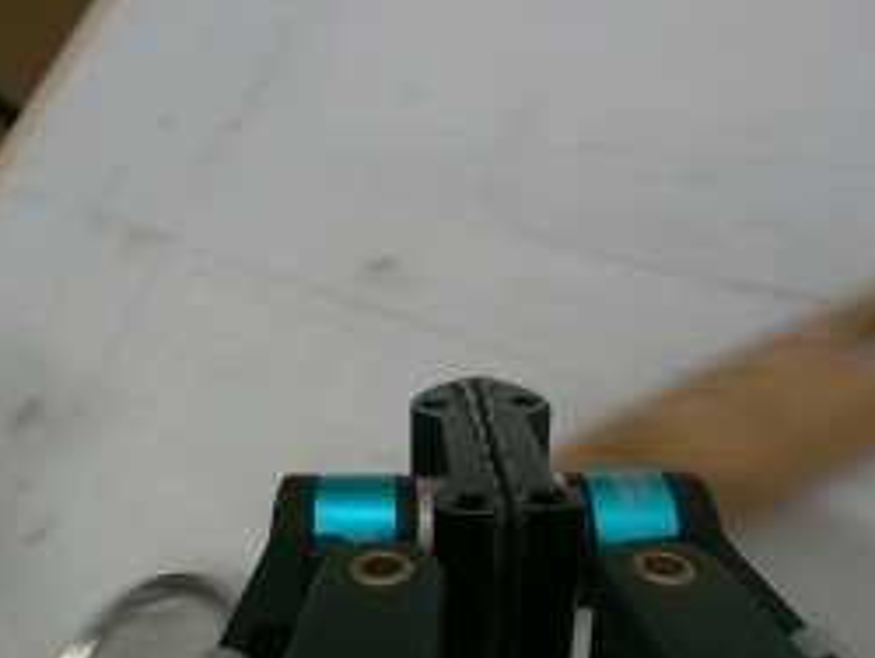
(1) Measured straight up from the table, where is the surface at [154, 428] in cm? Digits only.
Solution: 0.0
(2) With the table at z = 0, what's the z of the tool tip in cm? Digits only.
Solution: 3.4
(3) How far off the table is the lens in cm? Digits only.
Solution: 12.3
